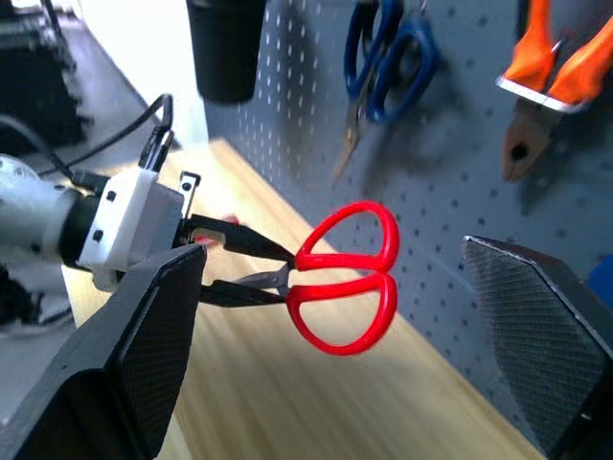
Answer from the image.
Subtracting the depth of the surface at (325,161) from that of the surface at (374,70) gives -162mm.
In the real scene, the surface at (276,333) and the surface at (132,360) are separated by 321mm, point to point.
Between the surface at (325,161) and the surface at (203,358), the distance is 248mm.
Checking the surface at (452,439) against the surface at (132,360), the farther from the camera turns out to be the surface at (452,439).
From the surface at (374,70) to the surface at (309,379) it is 265mm.
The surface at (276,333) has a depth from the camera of 373mm.
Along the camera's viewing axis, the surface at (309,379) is 338mm out.
